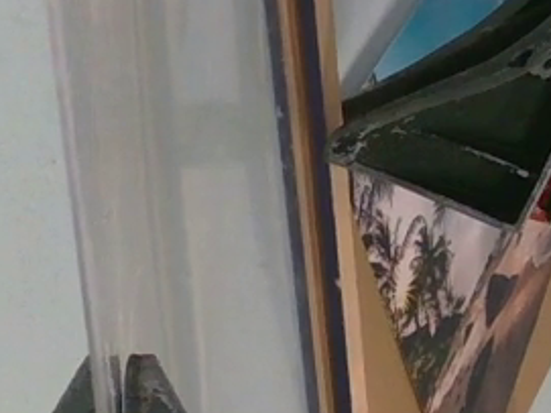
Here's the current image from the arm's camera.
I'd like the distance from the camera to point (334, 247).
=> 39.1 centimeters
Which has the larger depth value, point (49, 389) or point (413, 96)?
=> Point (413, 96)
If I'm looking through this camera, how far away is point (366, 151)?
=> 36.6 centimeters
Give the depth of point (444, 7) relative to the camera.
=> 52.5 centimeters
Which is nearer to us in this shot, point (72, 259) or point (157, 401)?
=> Point (157, 401)
